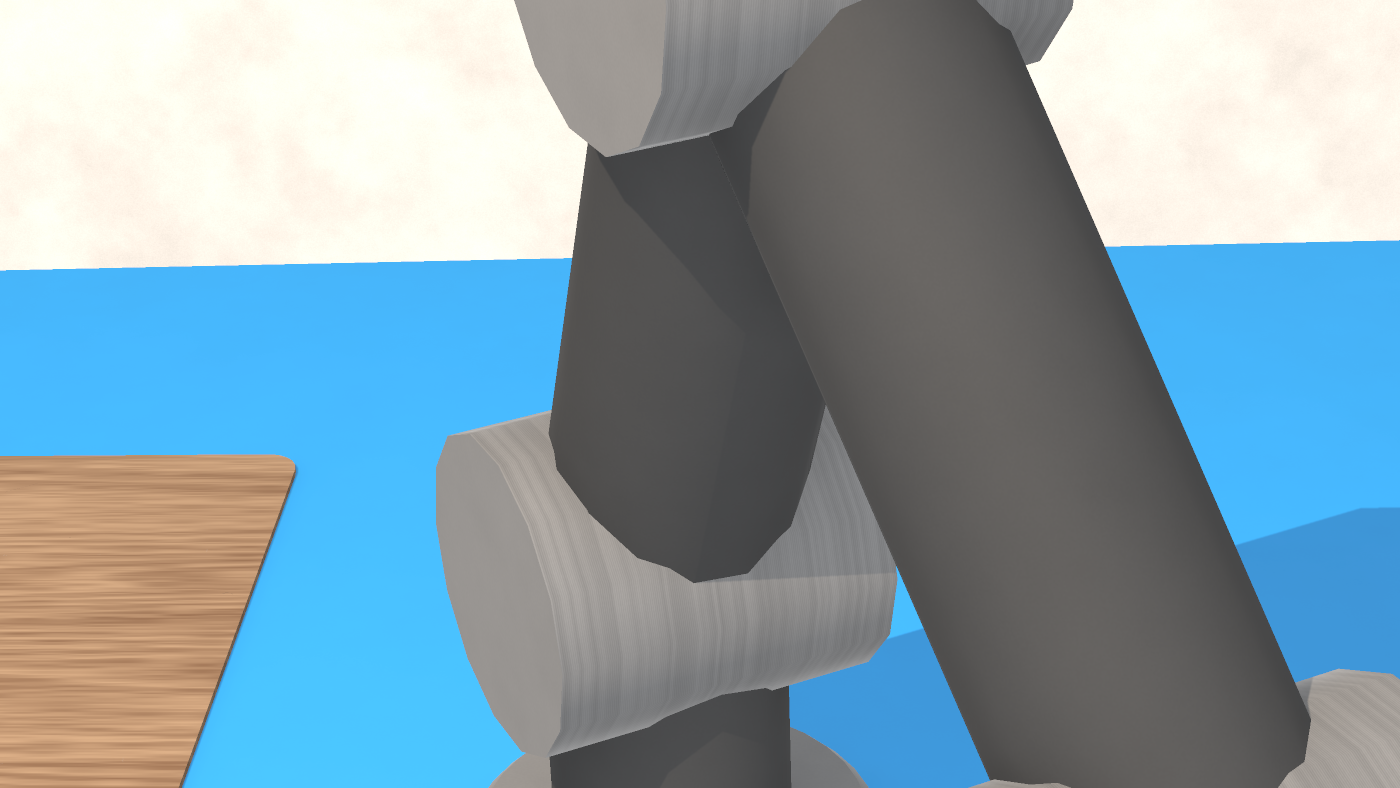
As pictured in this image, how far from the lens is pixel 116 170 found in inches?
61.97

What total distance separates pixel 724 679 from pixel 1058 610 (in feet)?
0.72

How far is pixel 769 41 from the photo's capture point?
0.69m

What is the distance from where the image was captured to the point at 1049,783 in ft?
2.31

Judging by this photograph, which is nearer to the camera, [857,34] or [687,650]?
[857,34]

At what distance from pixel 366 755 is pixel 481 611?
0.17 meters

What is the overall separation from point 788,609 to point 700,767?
68 millimetres

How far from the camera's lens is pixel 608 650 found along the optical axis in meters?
0.86

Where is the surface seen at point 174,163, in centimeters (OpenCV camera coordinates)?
(-29.5, -13.0, 157.1)

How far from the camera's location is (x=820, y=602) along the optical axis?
0.89 meters

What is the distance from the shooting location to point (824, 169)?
696 millimetres

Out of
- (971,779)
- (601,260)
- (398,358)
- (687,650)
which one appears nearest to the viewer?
(601,260)

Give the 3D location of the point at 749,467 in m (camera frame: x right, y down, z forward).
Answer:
(0.015, 0.022, 0.838)

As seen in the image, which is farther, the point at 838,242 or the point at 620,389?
the point at 620,389

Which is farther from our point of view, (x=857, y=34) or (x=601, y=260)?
(x=601, y=260)

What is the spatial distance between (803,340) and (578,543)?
6.41 inches

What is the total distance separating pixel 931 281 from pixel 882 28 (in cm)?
6.4

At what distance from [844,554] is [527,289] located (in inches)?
22.78

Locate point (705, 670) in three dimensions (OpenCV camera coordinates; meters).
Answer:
(0.002, 0.088, 0.887)

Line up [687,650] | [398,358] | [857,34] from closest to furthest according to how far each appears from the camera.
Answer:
[857,34] → [687,650] → [398,358]

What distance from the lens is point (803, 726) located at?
1081 mm

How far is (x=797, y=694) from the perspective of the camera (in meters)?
1.10

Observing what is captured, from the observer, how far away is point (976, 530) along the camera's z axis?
0.70 meters
